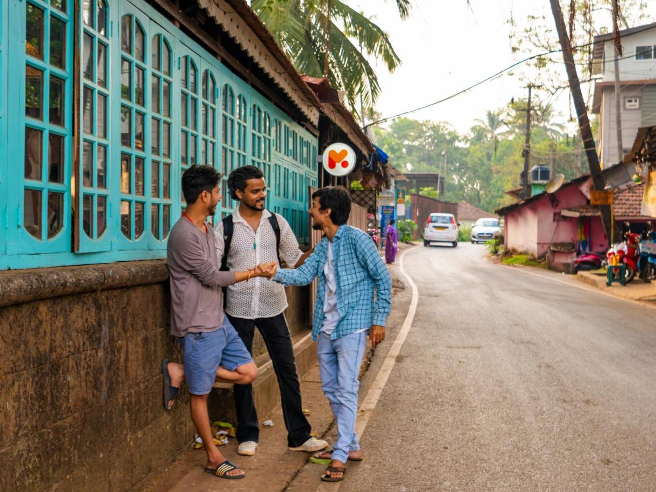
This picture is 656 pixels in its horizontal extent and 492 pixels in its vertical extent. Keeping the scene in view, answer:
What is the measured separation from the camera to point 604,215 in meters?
23.4

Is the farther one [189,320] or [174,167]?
[174,167]

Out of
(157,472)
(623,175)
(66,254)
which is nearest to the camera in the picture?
(66,254)

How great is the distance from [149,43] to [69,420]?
8.78 ft

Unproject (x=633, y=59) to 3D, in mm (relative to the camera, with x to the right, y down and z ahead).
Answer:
(15635, -9582, 39251)

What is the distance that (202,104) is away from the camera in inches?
253

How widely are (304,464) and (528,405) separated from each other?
2.47 meters

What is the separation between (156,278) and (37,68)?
1.58 m

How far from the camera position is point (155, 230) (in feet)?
17.7

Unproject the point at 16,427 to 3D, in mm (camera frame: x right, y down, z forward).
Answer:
(-1327, 776, 3241)

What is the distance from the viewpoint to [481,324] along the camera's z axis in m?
12.3

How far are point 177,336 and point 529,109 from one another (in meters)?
37.5

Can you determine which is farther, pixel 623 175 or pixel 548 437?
pixel 623 175

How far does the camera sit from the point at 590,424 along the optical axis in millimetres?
6159

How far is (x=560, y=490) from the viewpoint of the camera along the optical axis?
4.64 meters

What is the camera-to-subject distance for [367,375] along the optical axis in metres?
8.40

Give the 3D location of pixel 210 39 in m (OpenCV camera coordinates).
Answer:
(-1.01, -1.76, 6.49)

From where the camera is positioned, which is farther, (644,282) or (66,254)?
(644,282)

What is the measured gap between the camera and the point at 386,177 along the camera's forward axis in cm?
2004

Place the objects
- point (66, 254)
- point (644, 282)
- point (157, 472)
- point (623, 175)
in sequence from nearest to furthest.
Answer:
point (66, 254) < point (157, 472) < point (644, 282) < point (623, 175)

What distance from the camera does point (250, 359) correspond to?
5200mm

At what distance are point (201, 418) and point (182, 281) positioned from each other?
2.87ft

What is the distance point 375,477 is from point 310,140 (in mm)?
8092
